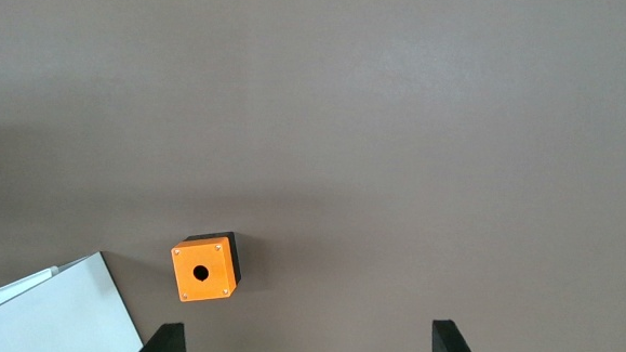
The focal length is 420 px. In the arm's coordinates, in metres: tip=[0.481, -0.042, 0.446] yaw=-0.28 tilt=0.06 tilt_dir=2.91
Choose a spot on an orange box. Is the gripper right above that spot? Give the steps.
Orange box: pixel (205, 260)
Spot straight below the gripper: (343, 180)
Offset right in the picture ≈ -0.185 m
Offset up in the picture ≈ -0.100 m
Picture right, in the arm's axes = (cos(yaw), sin(yaw)) = (cos(-0.28), sin(-0.28)) = (0.961, -0.276)
Picture up, in the arm's axes = (-sin(yaw), cos(yaw)) = (0.276, 0.961)
Move = offset right × picture right + offset up × picture up = -0.185 × (0.961, -0.276) + (-0.100) × (0.276, 0.961) = (-0.205, -0.045) m
New position = tip + move = (0.481, -0.042) + (-0.205, -0.045) = (0.276, -0.087) m
Length of the move = √((-0.205)² + (-0.045)²) = 0.210 m
Lined up (within 0.02 m)? 0.210 ≥ 0.02, so no
